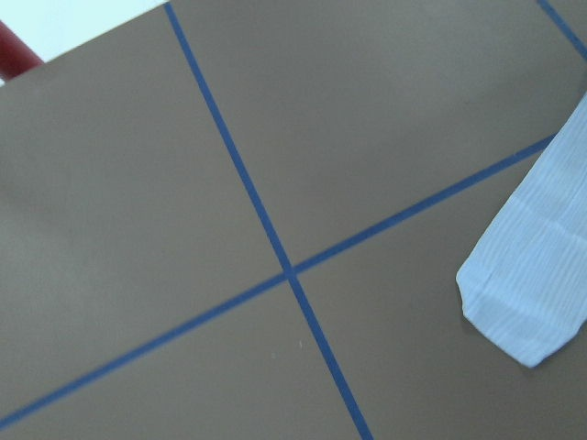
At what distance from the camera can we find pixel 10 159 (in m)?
0.54

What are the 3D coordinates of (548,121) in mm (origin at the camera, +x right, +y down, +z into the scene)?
(275, -110, 460)

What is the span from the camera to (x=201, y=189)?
0.49 m

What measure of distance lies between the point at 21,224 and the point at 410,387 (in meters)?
0.47

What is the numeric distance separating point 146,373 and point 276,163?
0.869ft

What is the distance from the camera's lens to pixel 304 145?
1.609 ft

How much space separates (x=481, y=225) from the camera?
439mm

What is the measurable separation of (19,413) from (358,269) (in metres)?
0.39

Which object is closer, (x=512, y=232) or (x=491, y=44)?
(x=512, y=232)

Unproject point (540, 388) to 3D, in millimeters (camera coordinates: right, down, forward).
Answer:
(227, 153, 392)

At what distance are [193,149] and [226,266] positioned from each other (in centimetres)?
14.8

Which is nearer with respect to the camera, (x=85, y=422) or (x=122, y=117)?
(x=85, y=422)

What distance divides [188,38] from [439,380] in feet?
1.64

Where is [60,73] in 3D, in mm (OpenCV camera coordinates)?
(-310, -197, 564)

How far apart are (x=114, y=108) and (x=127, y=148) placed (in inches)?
2.39

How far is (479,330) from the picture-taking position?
0.41m

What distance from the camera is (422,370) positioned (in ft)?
1.34

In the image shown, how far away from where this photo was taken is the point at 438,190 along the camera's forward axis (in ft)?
1.49

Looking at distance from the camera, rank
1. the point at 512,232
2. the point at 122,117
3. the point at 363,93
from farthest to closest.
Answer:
the point at 122,117 > the point at 363,93 > the point at 512,232

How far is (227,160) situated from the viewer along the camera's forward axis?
49.7cm

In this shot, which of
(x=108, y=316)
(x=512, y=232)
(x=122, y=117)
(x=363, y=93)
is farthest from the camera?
(x=122, y=117)

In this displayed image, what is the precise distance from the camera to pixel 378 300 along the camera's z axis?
0.43 meters

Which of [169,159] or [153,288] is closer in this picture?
[153,288]
